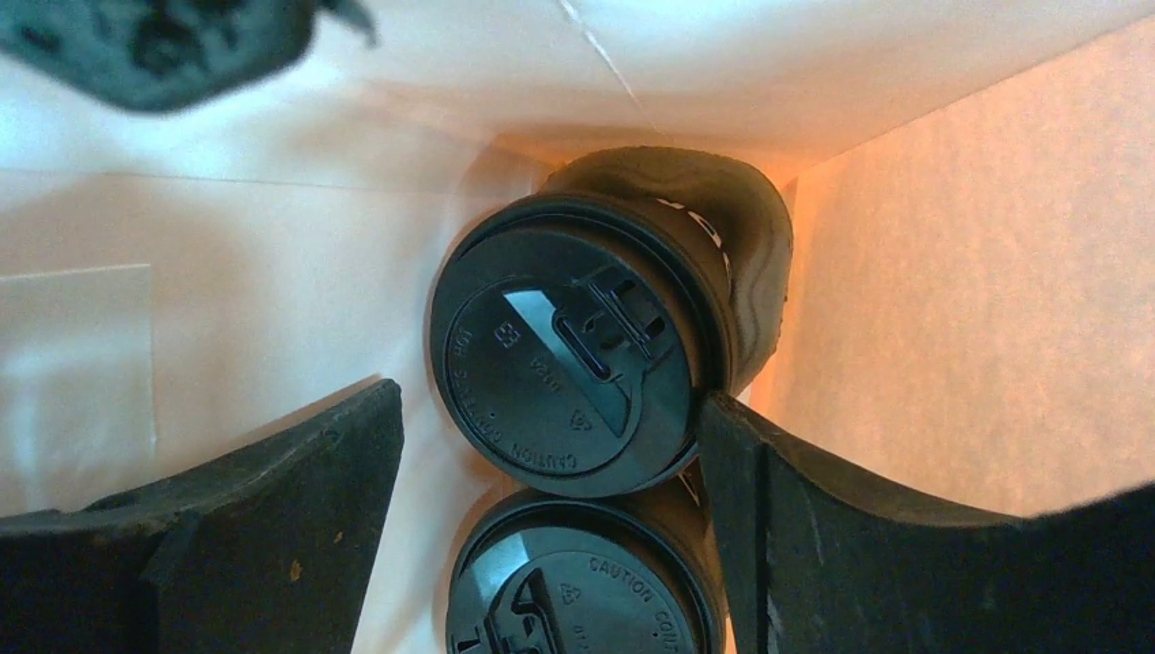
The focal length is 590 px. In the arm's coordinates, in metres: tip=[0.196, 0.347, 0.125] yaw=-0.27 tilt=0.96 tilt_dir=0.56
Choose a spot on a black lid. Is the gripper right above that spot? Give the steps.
Black lid: at (563, 346)
Where the gripper would land: (548, 394)
Gap right in the image ≈ -0.008 m, after correcting for the viewing angle (in raw pixels, the point is right of the landing spot)
Gap up in the image ≈ 0.018 m
Image right, in the arm's axes = (cos(yaw), sin(yaw)) = (cos(-0.27), sin(-0.27)) = (0.964, -0.267)
Image up, in the arm's axes = (-sin(yaw), cos(yaw)) = (0.267, 0.964)
Move = gap right × image right + gap up × image up = -0.008 × (0.964, -0.267) + 0.018 × (0.267, 0.964) = (-0.003, 0.019) m
New position = tip + move = (0.196, 0.347) + (-0.003, 0.019) = (0.193, 0.366) m
Distance to move = √((-0.003)² + 0.019²) = 0.019 m
Lined up (within 0.02 m)? 0.019 < 0.02, so yes
